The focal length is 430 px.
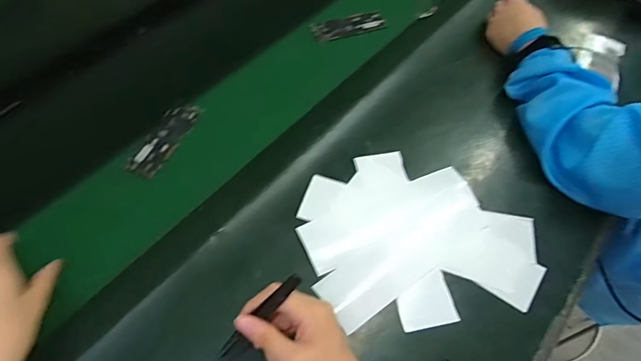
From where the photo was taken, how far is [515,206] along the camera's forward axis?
1.684ft

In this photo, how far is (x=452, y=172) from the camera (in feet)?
1.77

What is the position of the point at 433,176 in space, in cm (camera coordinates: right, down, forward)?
(14.3, -0.5, 53.8)

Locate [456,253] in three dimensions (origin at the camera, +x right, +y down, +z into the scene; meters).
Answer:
(0.157, 0.084, 0.490)

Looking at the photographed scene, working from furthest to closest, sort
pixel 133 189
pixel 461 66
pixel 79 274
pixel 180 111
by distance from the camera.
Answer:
1. pixel 461 66
2. pixel 180 111
3. pixel 133 189
4. pixel 79 274

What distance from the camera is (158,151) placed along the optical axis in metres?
0.54

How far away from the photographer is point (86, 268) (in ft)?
1.45

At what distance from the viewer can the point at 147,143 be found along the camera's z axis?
0.55m

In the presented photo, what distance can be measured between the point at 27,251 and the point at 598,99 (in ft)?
2.11

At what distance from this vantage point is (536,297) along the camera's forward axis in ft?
1.51

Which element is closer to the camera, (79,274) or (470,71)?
(79,274)

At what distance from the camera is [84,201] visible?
0.48 metres

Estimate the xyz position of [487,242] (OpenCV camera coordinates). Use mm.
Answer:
(194, 73, 494)

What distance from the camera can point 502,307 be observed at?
46.0 cm

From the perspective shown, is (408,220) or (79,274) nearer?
(79,274)

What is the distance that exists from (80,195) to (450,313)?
426mm

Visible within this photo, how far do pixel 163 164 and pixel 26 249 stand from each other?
0.553 feet

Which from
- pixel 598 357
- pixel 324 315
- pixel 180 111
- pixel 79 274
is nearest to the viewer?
pixel 324 315

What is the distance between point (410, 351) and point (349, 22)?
0.50 meters

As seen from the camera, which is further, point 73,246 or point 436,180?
point 436,180

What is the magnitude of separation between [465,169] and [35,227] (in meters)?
0.49

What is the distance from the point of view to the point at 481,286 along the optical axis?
0.47m

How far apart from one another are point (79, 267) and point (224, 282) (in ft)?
0.49
